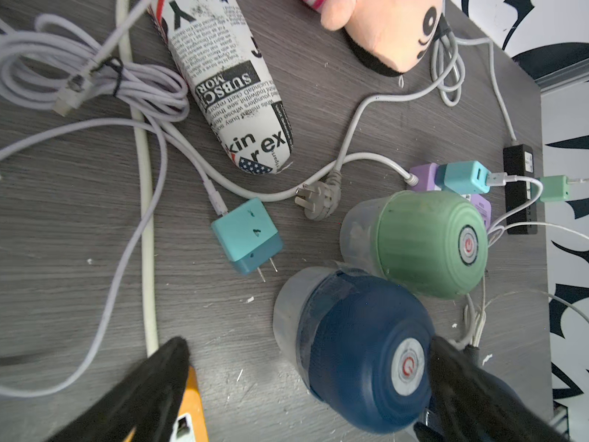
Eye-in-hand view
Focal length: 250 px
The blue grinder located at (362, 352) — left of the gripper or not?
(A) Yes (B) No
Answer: (B)
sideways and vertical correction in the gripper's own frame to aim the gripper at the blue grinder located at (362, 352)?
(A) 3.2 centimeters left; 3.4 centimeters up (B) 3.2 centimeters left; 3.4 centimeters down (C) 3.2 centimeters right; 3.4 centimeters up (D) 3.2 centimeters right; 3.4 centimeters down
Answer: (D)
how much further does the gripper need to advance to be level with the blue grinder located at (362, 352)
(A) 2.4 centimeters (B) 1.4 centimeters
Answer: (A)
